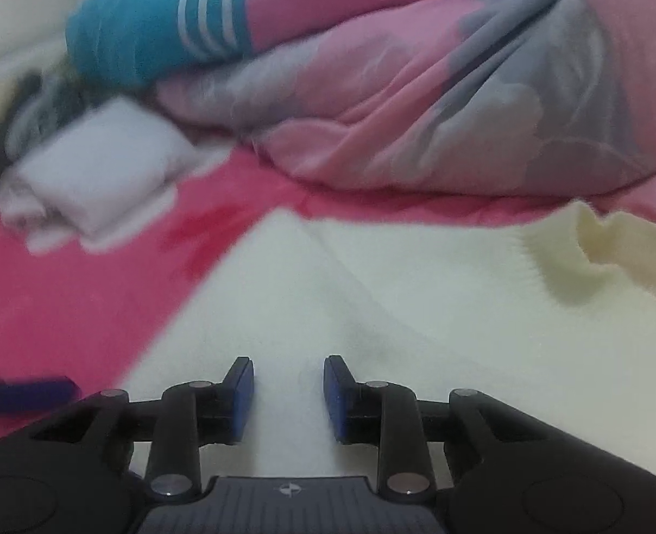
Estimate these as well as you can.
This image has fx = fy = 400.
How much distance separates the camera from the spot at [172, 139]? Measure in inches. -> The depth is 14.9 inches.
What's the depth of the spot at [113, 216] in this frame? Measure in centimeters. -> Close to 32.2 centimeters.
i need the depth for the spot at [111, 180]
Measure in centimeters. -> About 32.2 centimeters from the camera.
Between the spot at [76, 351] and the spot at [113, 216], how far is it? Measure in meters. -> Looks like 0.156 meters.
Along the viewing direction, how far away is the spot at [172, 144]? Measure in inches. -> Looks like 14.6 inches.
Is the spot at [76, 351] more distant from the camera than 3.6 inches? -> Yep.
